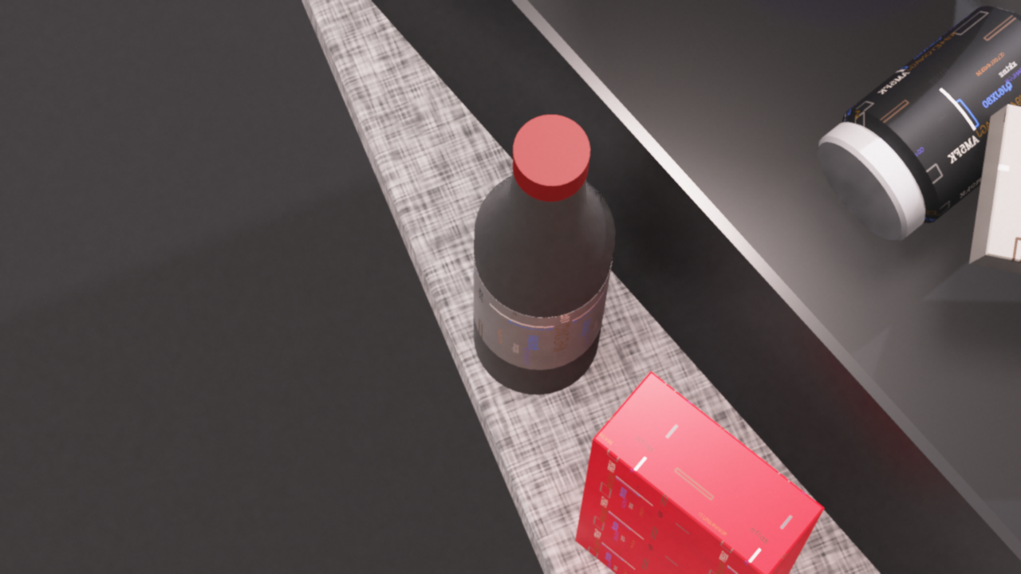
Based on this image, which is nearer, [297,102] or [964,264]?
[964,264]

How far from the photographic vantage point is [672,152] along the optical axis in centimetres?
122.7

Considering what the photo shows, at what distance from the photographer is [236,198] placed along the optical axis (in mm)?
2010

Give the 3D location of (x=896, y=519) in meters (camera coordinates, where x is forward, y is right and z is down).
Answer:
(1.090, 0.167, 0.101)

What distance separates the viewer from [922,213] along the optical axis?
3.846 feet

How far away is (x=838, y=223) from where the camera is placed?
121.6cm

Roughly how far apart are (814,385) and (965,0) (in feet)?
0.93

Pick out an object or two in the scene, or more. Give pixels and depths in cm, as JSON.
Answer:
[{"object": "bottle", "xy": [542, 262], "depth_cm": 103.9}]

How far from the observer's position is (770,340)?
1.07 m

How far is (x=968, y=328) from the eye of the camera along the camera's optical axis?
1.20m

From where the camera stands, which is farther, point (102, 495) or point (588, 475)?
point (102, 495)

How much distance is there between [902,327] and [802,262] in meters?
0.06

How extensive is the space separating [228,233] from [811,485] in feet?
3.02

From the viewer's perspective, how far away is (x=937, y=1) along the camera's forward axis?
1256mm

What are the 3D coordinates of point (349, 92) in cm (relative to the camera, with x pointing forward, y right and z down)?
(123.9, -7.9, -9.6)

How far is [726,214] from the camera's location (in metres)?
1.22

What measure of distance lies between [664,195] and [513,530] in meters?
0.89

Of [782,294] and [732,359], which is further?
[732,359]
